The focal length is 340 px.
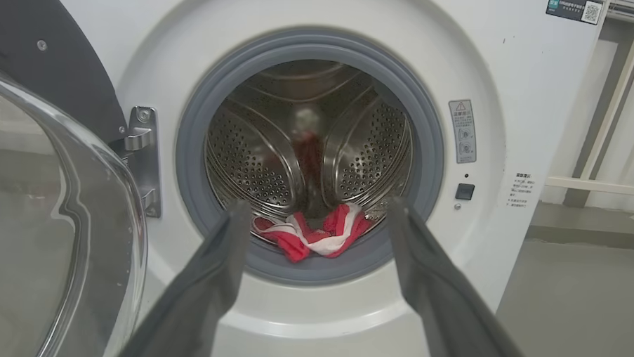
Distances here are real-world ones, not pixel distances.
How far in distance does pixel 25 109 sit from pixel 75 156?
54mm

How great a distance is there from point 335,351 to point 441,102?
0.394m

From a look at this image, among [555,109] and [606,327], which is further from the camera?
[606,327]

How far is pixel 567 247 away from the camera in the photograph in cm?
140.7

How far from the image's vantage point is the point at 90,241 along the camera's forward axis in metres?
0.290

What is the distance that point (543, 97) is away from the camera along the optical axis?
399mm

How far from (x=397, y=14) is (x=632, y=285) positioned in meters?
1.426

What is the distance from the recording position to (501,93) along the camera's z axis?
1.296ft

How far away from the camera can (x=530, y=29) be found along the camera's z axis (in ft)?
1.221

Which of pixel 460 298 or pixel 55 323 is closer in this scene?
pixel 460 298

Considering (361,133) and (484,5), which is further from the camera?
(361,133)

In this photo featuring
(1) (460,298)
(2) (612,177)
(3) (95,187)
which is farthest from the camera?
(2) (612,177)

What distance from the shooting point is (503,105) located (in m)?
0.400

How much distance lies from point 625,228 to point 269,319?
1.739 m

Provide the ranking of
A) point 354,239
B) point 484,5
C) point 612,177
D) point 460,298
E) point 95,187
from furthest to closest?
point 612,177
point 354,239
point 484,5
point 95,187
point 460,298

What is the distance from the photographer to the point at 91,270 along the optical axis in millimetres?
299

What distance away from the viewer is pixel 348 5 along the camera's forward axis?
1.216 feet

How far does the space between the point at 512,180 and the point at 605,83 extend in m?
1.441

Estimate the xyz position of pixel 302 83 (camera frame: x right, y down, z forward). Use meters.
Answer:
(-0.031, -0.206, 0.744)

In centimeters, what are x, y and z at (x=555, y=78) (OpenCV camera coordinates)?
(28.1, -11.7, 39.2)

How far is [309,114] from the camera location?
78.2 cm

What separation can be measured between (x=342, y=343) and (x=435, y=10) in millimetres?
466

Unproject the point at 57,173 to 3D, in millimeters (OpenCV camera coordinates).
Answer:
(-200, -3, 259)
